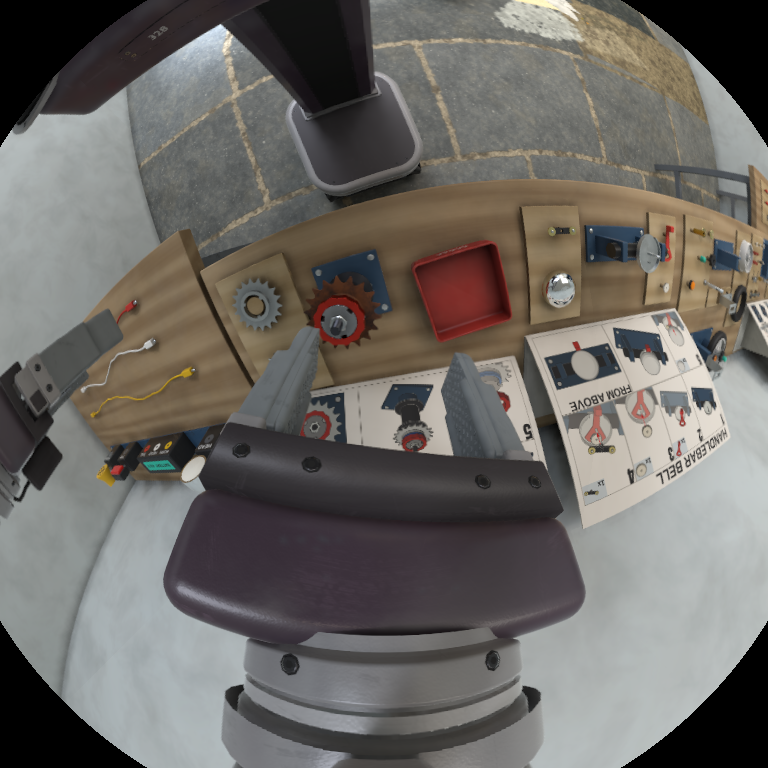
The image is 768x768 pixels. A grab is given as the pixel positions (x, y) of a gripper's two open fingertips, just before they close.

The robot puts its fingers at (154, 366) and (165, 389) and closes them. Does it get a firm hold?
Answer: No

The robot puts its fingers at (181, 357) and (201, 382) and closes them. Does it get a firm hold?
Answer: Yes

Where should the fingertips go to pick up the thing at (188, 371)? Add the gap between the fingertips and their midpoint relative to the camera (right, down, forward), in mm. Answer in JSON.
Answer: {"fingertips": [[179, 359], [191, 383]], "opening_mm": 56, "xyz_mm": [-379, -23, 423]}

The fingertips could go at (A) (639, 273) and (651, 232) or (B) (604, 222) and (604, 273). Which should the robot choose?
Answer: A

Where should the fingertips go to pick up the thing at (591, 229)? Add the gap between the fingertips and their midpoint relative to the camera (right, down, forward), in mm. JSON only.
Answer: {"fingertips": [[644, 277], [645, 226]], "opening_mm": 78, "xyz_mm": [381, -191, 229]}

